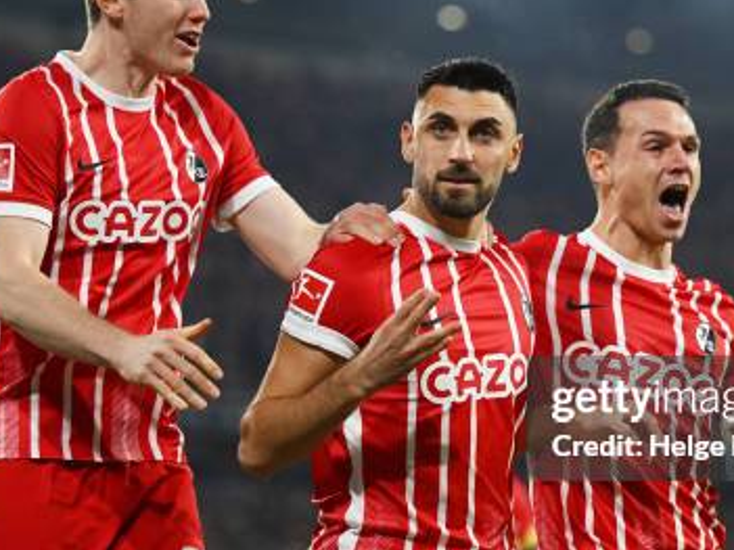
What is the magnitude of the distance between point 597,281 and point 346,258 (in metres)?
1.26

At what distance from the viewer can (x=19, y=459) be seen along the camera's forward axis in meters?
8.11

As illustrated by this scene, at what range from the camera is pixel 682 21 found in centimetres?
4595

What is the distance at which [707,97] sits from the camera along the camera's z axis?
172ft

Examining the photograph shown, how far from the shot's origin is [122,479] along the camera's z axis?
8.23 metres

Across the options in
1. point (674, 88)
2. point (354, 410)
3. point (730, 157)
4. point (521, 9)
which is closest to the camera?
point (354, 410)

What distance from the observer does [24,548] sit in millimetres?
8019

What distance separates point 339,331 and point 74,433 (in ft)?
2.30

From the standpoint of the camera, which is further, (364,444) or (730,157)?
(730,157)

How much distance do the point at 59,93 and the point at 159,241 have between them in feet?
1.50

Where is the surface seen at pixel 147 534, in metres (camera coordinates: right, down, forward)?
(-0.53, 0.63, 8.20)

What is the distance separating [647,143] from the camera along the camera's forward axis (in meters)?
9.90

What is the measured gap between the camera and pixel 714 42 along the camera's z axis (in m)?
47.8

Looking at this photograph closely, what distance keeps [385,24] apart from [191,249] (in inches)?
1522

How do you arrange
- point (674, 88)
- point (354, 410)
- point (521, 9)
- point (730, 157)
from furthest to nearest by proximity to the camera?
point (730, 157), point (521, 9), point (674, 88), point (354, 410)

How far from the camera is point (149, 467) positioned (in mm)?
8320

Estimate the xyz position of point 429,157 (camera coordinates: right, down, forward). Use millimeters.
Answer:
(163, -304, 8803)

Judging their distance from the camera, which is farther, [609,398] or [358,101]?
[358,101]

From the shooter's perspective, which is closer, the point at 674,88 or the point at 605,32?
the point at 674,88

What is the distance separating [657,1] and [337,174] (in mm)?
5474

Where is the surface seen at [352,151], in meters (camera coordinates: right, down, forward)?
(-0.21, -1.75, 48.01)

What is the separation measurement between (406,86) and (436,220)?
40.1 meters

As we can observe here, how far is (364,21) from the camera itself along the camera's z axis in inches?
1867
